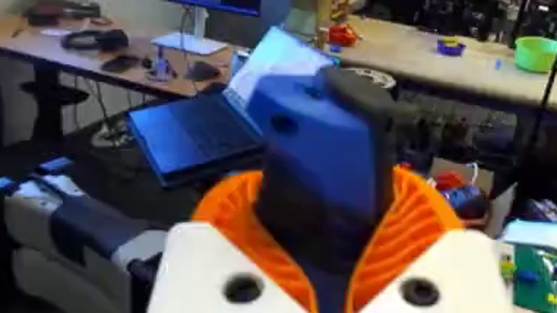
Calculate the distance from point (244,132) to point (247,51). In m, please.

About 0.701 m, straight-line.

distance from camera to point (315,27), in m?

The depth is 2.402 m.

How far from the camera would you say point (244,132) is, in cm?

Its depth is about 117.8 cm.

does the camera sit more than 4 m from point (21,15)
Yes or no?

no

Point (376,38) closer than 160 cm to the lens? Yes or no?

no

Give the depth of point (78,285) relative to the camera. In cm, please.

Roughly 51.8 cm from the viewpoint.

